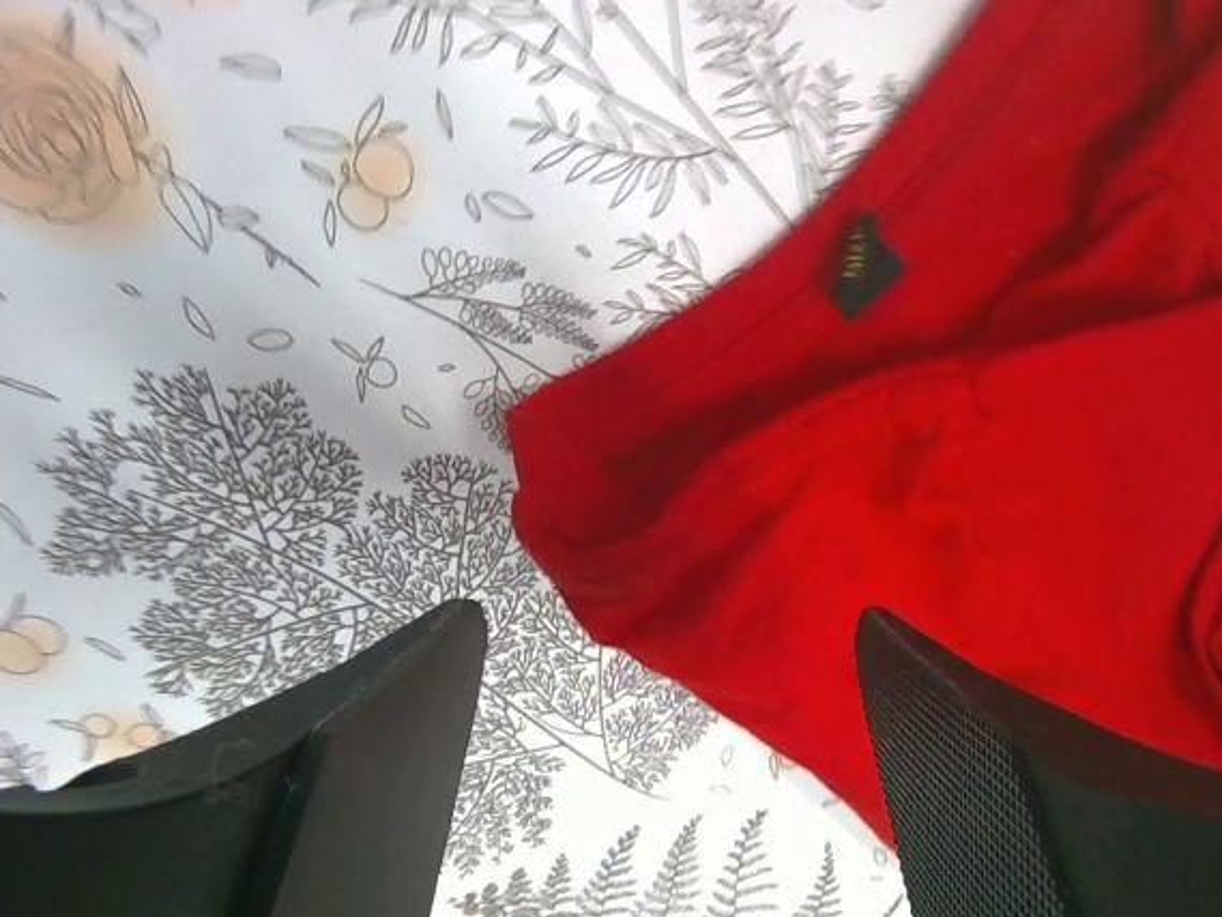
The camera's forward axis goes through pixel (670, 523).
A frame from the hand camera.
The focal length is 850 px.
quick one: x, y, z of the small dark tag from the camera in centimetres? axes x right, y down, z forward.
[4.0, -5.2, 17.0]
